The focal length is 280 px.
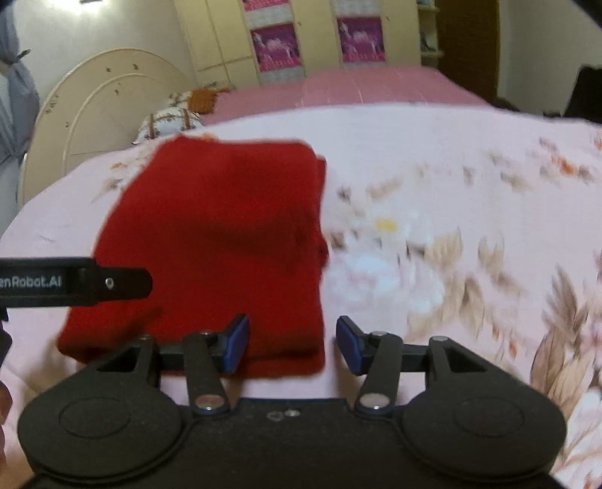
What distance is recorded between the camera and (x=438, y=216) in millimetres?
228

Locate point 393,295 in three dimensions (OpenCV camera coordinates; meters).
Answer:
(0.067, 0.026, 0.183)

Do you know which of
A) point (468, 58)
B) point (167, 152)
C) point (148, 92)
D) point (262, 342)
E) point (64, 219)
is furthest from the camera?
point (468, 58)

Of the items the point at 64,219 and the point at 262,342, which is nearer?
the point at 262,342

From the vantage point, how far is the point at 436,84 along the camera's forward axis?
1.203 meters

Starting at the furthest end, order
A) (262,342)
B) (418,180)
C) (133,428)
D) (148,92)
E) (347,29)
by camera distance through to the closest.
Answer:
(347,29), (148,92), (418,180), (262,342), (133,428)

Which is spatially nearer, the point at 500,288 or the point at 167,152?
the point at 500,288

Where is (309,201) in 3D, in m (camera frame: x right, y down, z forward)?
(0.009, -0.039, 0.193)

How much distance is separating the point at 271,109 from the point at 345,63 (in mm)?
1262

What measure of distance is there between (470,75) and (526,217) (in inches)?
128.55

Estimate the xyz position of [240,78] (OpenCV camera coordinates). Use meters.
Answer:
(-0.501, -1.621, 2.140)

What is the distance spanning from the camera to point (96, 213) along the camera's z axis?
356mm

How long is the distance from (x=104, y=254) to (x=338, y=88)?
4.625 feet

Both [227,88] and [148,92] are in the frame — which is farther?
[227,88]

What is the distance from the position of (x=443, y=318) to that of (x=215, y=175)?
21.3cm

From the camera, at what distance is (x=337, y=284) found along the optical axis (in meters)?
0.199

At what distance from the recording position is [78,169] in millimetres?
554

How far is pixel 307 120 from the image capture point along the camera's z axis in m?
0.418

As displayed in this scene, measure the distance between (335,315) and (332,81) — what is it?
1.611 m

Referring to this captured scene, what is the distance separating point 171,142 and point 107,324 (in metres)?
0.263

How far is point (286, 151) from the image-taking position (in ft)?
0.860

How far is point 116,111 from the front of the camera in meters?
1.180

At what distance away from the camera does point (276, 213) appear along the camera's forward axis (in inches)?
7.34
